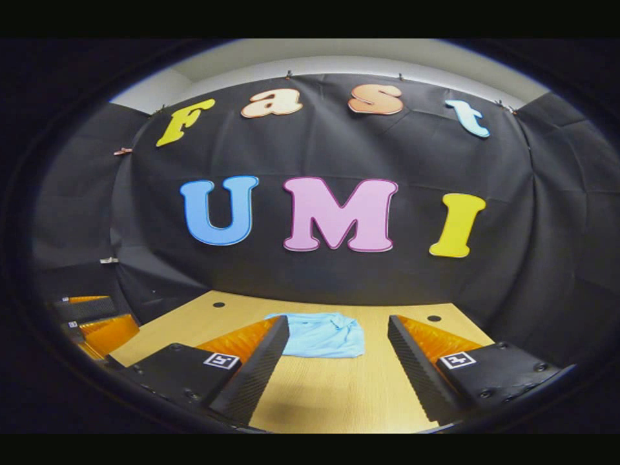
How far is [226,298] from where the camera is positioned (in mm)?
796

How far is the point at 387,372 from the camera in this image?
347 millimetres

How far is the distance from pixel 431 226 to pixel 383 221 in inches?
7.28

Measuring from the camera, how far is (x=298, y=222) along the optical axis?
0.667 m

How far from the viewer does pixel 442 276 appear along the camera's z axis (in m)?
0.639

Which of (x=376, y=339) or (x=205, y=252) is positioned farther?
(x=205, y=252)

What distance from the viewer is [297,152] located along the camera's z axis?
23.71 inches

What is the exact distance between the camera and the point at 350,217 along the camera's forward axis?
2.074 ft

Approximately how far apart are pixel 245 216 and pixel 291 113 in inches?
18.09

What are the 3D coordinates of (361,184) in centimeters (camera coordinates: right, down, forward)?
(15.9, -17.7, 59.5)

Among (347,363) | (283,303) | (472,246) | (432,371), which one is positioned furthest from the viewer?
(283,303)

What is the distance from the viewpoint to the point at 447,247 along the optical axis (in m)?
0.600

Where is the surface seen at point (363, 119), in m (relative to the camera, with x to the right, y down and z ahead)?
(0.162, -0.442, 0.533)

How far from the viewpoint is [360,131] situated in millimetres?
549

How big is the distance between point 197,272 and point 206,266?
0.075 meters

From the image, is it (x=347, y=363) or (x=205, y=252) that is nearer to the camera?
(x=347, y=363)

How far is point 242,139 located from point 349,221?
21.14 inches

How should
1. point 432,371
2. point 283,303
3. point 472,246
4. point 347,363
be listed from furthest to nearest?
point 283,303
point 472,246
point 347,363
point 432,371

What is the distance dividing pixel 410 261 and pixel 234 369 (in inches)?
28.03

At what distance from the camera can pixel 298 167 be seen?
0.618 meters

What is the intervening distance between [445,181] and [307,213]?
1.661ft

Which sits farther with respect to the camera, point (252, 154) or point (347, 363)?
point (252, 154)

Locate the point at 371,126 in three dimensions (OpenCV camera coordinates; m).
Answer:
(0.187, -0.413, 0.534)
